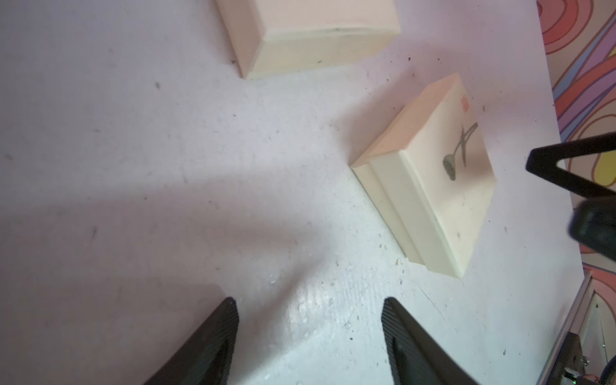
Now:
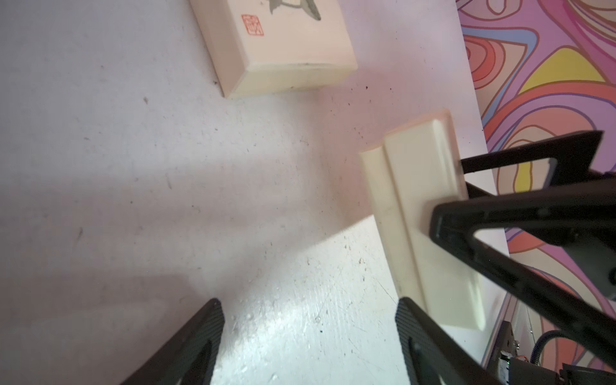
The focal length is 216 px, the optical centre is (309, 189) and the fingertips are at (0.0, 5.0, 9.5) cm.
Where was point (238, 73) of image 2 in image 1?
[254, 45]
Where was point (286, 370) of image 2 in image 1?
[312, 378]
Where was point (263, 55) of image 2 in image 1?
[282, 20]
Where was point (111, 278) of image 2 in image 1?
[128, 278]
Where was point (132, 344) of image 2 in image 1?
[151, 347]
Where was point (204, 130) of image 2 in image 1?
[221, 116]
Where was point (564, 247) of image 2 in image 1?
out of view
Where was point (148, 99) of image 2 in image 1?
[160, 85]
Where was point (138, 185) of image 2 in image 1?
[152, 179]
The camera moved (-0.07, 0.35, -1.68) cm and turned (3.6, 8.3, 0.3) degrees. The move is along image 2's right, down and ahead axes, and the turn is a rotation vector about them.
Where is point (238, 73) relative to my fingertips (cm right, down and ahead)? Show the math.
Match in image 1: (254, 45)
Lens distortion: small
Corrected for the turn = (254, 45) rotated by (-3.6, -8.3, -0.3) degrees = (221, 58)
Disparity in x = 221 − 238 = -17 px
Pixels from centre = 221 − 309 = -88 px
Depth = (focal length × move right − pixels from centre × move ahead) / disparity = (216 × (-0.07) − (-88) × (-1.68)) / (-17) = (-15.12 − 147.84) / (-17) = -162.96 / (-17) = 9.6 cm
Right of the camera ≈ -3.1 cm
Down from the camera ≈ -4.9 cm
Offset = (right, down, depth) − fingertips = (-3.1, -4.9, 9.6) − (0.0, 5.0, 9.5) = (-3.1, -9.9, 0.1) cm
Between the fingers? no
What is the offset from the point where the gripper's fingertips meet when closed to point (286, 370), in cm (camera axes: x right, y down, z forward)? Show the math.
Match in image 1: (312, 378)
Lens distortion: small
Corrected for the turn = (312, 378) rotated by (-3.6, -8.3, -0.3) degrees = (281, 405)
Disparity in y = 405 − 370 = 35 px
Pixels from centre = 405 − 189 = 216 px
Depth = (focal length × move down − pixels from centre × move ahead) / disparity = (216 × 0.35 − 216 × (-1.68)) / 35 = (75.6 − (-362.88)) / 35 = 438.48 / 35 = 12.5 cm
Right of the camera ≈ -1.3 cm
Down from the camera ≈ 9.8 cm
Offset = (right, down, depth) − fingertips = (-1.3, 9.8, 12.5) − (0.0, 5.0, 9.5) = (-1.3, 4.8, 3.0) cm
Between the fingers? no
